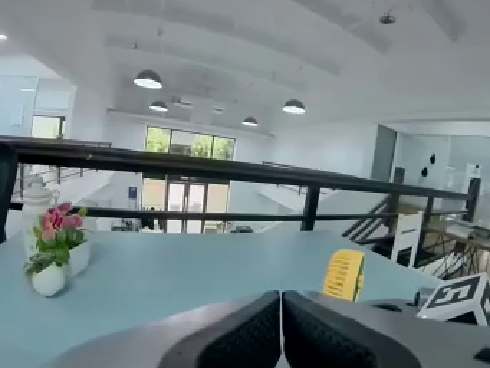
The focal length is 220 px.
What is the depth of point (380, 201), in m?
3.79
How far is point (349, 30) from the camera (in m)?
3.32
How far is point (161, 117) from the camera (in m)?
5.90
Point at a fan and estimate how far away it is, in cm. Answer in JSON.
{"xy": [342, 272], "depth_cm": 24.6}
